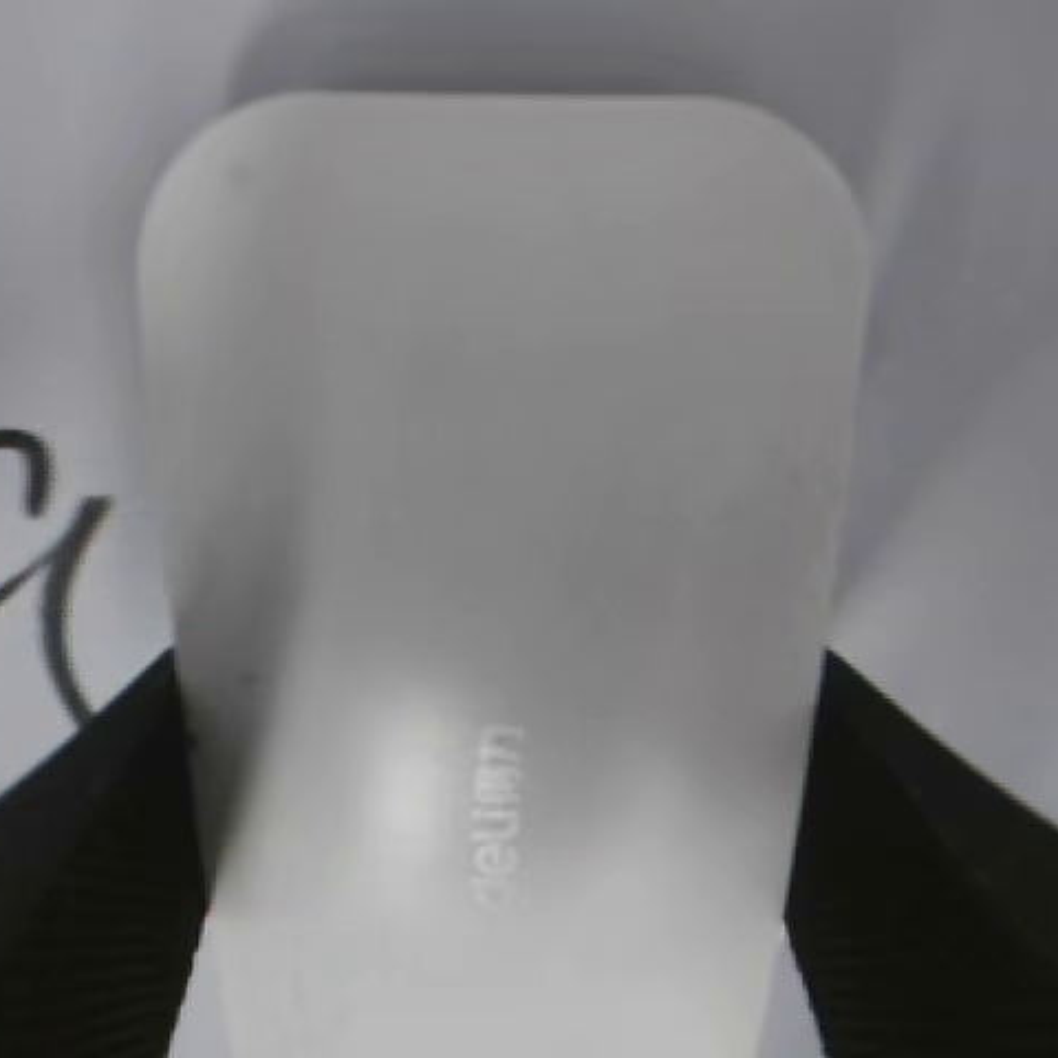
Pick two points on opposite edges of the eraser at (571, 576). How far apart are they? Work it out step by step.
True size ≈ 6.4 cm
Edge pixels: (170, 576), (832, 576)
Size in the image = 832 − 170 = 662 px
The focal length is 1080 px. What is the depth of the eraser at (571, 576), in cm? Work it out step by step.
Distance from the camera = focal length × true size / size in the image = 1080 × 6.4 / 662 = 10.4 cm
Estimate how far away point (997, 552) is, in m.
0.136
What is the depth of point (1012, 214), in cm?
11.8
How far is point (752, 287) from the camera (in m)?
0.097
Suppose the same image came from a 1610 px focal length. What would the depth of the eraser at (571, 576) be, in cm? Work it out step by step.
Distance from the camera = focal length × true size / size in the image = 1610 × 6.4 / 662 = 15.6 cm
